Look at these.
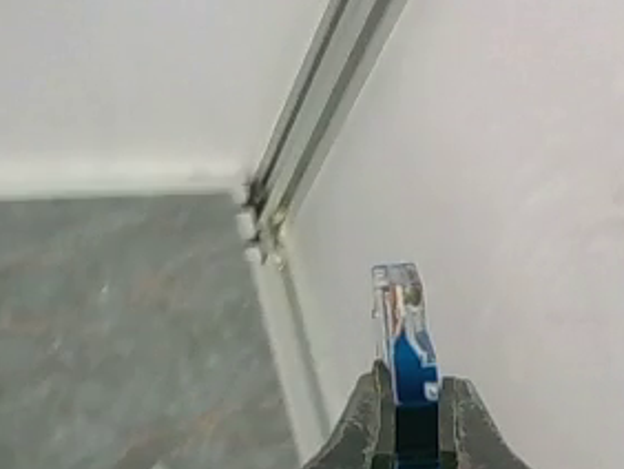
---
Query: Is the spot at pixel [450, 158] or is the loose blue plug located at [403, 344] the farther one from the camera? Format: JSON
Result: {"estimate": "spot at pixel [450, 158]"}
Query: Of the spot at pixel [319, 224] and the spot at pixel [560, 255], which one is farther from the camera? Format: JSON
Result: {"estimate": "spot at pixel [319, 224]"}
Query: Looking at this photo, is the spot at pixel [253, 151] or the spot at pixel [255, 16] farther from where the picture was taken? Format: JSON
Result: {"estimate": "spot at pixel [253, 151]"}
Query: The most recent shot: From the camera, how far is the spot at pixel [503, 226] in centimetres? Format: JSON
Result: {"estimate_cm": 37.8}
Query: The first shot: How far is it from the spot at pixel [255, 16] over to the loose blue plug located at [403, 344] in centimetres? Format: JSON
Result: {"estimate_cm": 39.4}
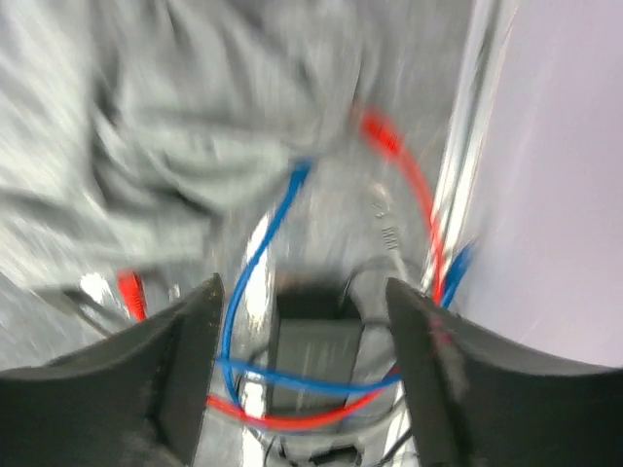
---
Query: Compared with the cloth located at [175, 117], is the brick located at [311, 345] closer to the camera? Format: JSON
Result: {"estimate": false}
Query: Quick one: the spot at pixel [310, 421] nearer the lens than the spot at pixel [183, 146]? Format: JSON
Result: {"estimate": false}
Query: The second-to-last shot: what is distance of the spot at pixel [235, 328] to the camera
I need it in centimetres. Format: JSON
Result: {"estimate_cm": 57.0}
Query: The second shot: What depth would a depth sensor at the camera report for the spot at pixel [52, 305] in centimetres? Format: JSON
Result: {"estimate_cm": 26.6}
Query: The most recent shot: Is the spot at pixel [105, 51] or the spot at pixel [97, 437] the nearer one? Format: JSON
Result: {"estimate": "spot at pixel [97, 437]"}
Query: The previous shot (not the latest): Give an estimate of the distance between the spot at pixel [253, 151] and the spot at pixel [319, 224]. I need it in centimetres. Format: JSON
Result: {"estimate_cm": 9.3}
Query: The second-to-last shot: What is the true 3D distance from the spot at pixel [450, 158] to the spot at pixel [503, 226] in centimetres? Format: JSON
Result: {"estimate_cm": 5.2}
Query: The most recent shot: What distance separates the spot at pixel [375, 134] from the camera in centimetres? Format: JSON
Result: {"estimate_cm": 24.7}
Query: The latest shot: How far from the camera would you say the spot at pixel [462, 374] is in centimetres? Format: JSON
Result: {"estimate_cm": 7.5}
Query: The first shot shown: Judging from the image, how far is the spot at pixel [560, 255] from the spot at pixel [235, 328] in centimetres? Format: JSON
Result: {"estimate_cm": 27.8}
